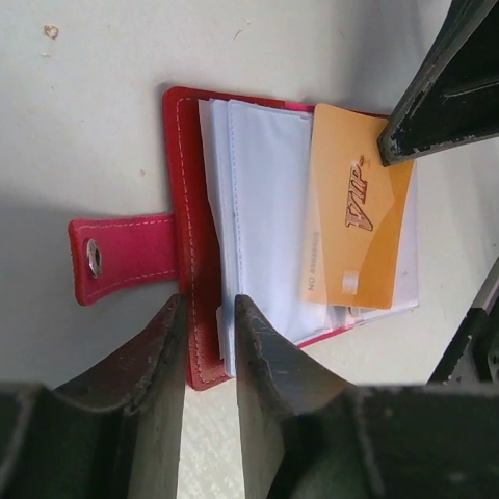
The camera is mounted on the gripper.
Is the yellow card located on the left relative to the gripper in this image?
no
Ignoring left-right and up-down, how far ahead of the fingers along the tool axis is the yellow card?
62 millimeters
